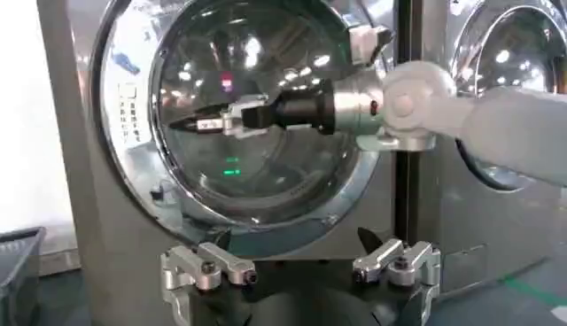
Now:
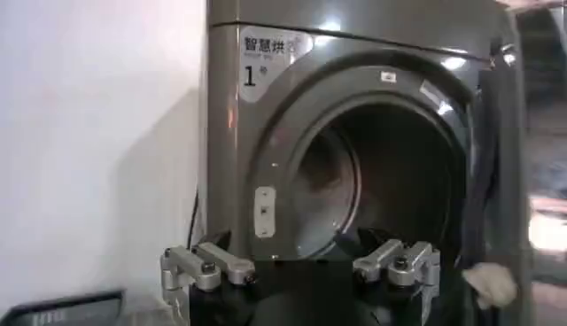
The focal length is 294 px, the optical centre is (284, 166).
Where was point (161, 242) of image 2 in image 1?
hidden
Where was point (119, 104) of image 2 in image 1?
out of view
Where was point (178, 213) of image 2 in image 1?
hidden
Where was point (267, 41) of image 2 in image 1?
out of view
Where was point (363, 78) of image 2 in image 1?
out of view
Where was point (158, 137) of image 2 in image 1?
hidden
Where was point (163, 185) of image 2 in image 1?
hidden
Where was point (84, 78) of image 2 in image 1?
out of view
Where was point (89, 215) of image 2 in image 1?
out of view
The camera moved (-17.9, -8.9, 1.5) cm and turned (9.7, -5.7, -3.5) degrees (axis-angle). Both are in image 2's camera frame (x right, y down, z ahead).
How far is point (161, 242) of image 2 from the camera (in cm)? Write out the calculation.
Match in image 1: hidden, so can't triangulate
Depth ≈ 107.0 cm
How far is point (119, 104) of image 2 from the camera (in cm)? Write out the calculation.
Match in image 1: out of view, so can't triangulate
Depth ≈ 99.6 cm
